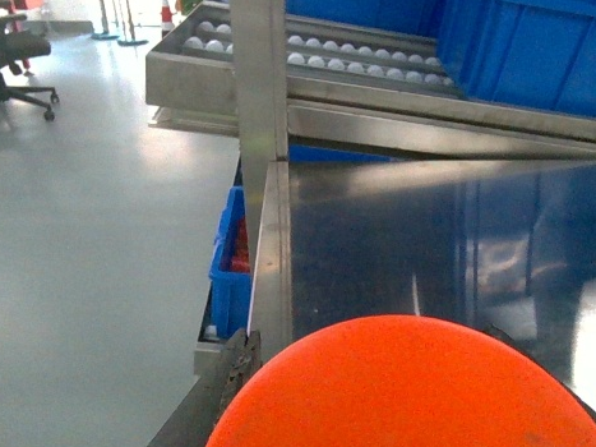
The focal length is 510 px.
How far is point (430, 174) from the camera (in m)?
0.69
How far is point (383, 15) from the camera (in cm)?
117.3
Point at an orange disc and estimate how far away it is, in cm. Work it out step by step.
Location: (412, 431)
Endpoints: (220, 420), (594, 420)
Apparent size = 594 − 220 = 374 px
Real size ≈ 5.1 cm
Distance from the camera = focal length × real size ÷ apparent size = 510 × 5.1 ÷ 374 = 7.0 cm
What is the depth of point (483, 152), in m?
0.73
